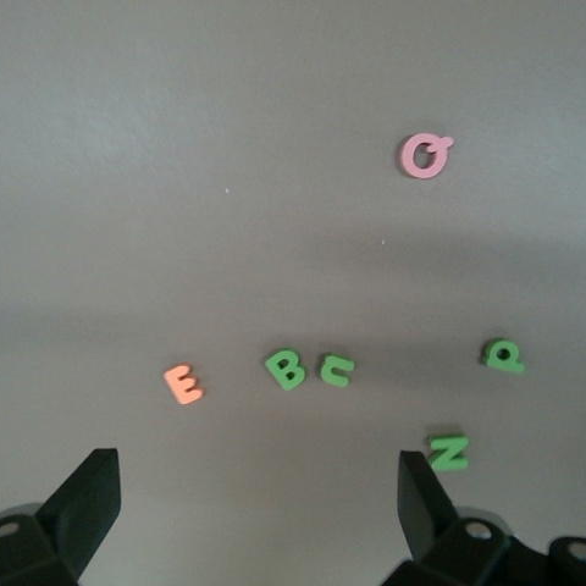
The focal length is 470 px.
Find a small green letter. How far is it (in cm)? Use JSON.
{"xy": [288, 372], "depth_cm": 39.4}
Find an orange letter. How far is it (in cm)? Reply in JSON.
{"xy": [184, 390], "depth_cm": 39.1}
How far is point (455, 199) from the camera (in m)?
0.363
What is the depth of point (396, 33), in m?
0.336
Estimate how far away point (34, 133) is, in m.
0.350
